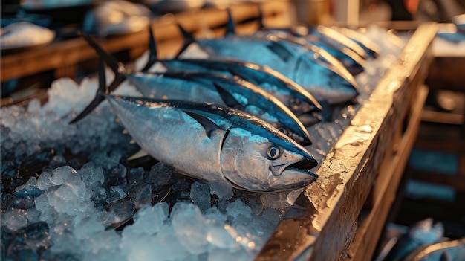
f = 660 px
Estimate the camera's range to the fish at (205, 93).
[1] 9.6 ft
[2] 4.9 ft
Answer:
[2]
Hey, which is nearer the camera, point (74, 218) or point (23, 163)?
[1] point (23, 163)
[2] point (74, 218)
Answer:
[2]
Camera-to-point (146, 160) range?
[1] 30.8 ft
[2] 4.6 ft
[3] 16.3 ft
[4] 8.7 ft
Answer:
[2]
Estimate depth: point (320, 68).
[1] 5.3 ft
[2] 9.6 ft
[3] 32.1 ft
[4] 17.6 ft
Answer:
[1]
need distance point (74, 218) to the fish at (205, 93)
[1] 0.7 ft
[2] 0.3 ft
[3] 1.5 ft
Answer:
[3]
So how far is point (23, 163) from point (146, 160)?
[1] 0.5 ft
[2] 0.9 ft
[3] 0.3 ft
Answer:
[2]
